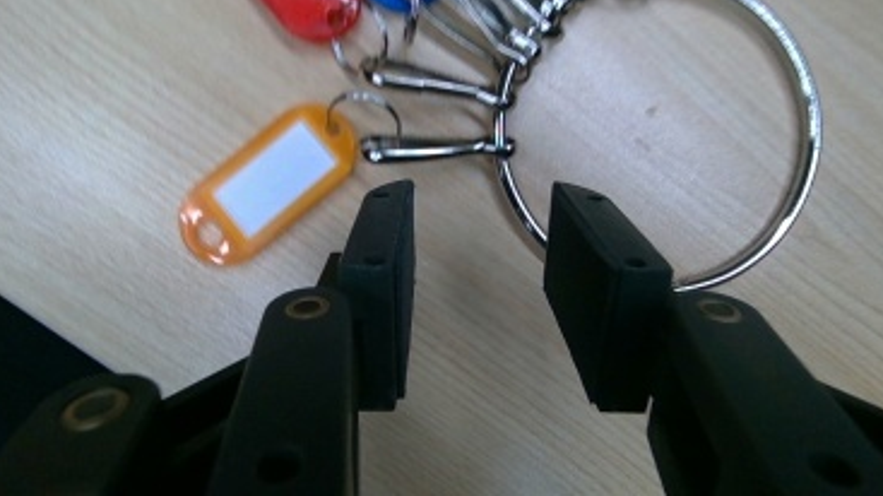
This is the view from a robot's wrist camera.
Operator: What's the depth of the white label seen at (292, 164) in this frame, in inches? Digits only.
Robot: 4.9
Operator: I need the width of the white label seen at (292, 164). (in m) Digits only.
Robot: 0.014
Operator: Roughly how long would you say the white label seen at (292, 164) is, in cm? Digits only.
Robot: 2.7
